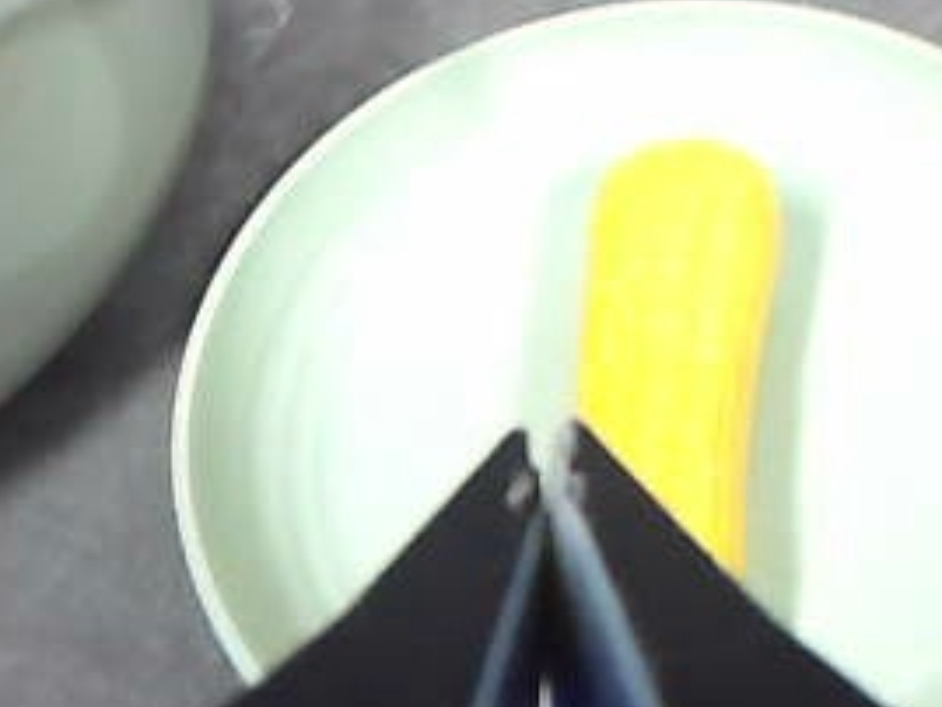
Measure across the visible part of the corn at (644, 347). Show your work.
True span ~ 3.5 cm
Opposite edges: (580, 340), (761, 362)
Span in the image = sqrt((761 - 580)**2 + (362 - 340)**2) = 182 px
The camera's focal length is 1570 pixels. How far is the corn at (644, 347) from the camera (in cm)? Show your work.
Distance = focal length * true span / span in the image = 1570 * 3.5 / 182 = 30.2 cm
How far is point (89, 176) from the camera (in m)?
0.318
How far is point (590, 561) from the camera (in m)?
0.104
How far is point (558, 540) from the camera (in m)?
0.111
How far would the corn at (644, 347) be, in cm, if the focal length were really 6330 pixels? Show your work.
Distance = focal length * true span / span in the image = 6330 * 3.5 / 182 = 121.7 cm
